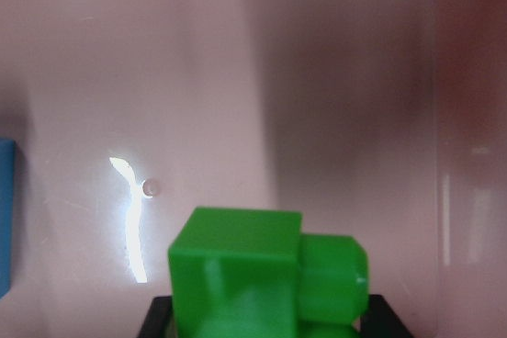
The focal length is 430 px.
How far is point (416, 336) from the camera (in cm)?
24.9
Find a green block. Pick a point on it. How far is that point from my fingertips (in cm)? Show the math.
Where the fingertips would meet: at (266, 314), depth ≈ 16.0 cm
Green block: at (256, 282), depth ≈ 13.0 cm
Forward = object depth − fingertip depth = 13.0 − 16.0 = -3.0 cm
Right of the fingertips ≈ -0.5 cm
Down from the fingertips ≈ -2.1 cm
Total distance = √(forward² + right² + down²) = √((-3.0)² + (-0.5)² + (-2.1)²) = 3.7 cm
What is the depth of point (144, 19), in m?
0.216
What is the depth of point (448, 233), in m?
0.231
